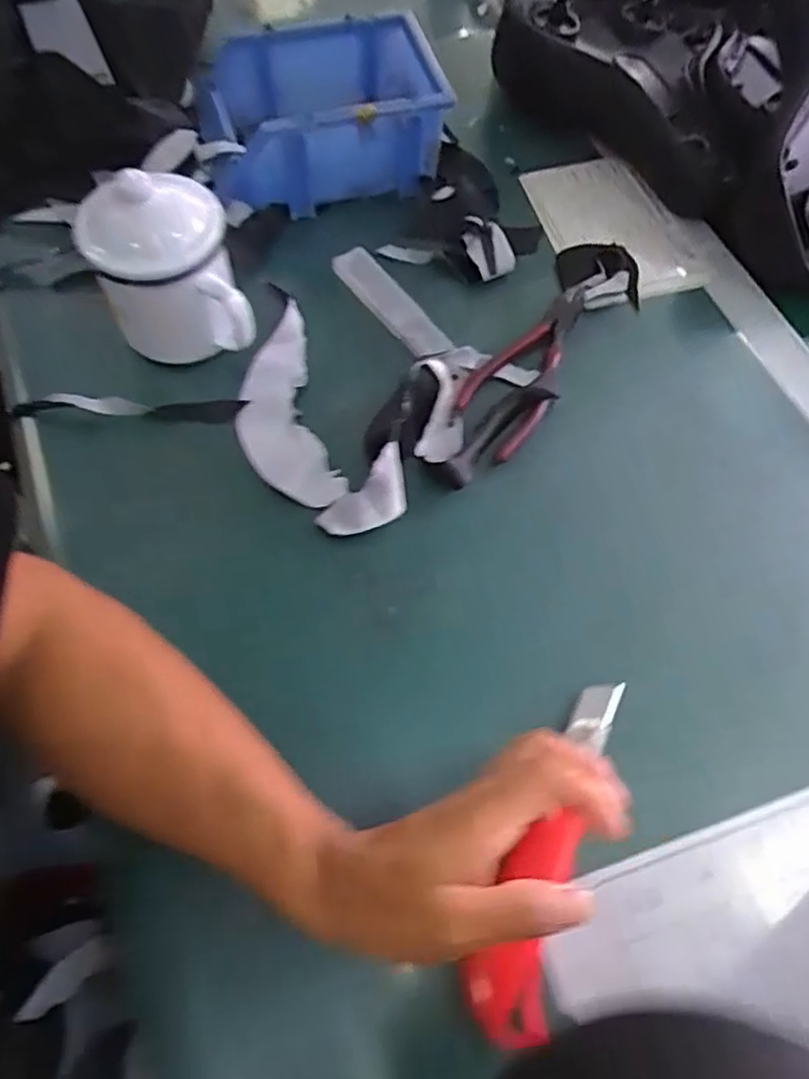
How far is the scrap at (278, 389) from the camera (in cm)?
44.5
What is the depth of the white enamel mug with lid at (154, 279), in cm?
44.4
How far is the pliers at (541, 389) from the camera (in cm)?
48.0
